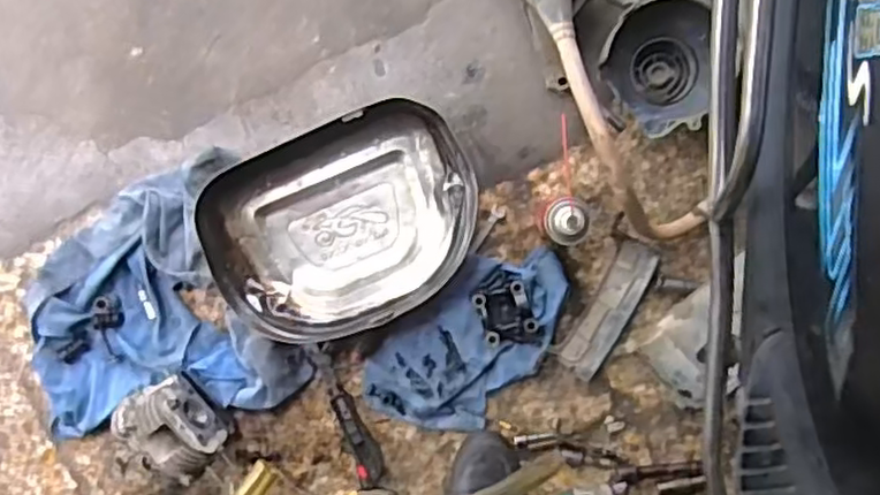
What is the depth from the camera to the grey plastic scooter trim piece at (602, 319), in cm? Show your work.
Edge pixels: (648, 245), (574, 373)
Physical size across the view ≈ 20.8 cm
Size in the image = √((648 - 574)² + (373 - 245)²) = 148 px
Focal length ≈ 770 px
Depth = focal length · physical size / size in the image = 770 · 20.8 / 148 = 108.2 cm
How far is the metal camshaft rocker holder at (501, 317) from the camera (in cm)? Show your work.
Edge pixels: (509, 281), (531, 342)
Physical size across the view ≈ 8.9 cm
Size in the image = √((531 - 509)² + (342 - 281)²) = 65 px
Depth = focal length · physical size / size in the image = 770 · 8.9 / 65 = 105.4 cm
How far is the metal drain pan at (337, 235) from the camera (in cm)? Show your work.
Edge pixels: (217, 288), (474, 171)
Physical size across the view ≈ 38.7 cm
Size in the image = √((474 - 217)² + (288 - 171)²) = 282 px
Depth = focal length · physical size / size in the image = 770 · 38.7 / 282 = 105.7 cm
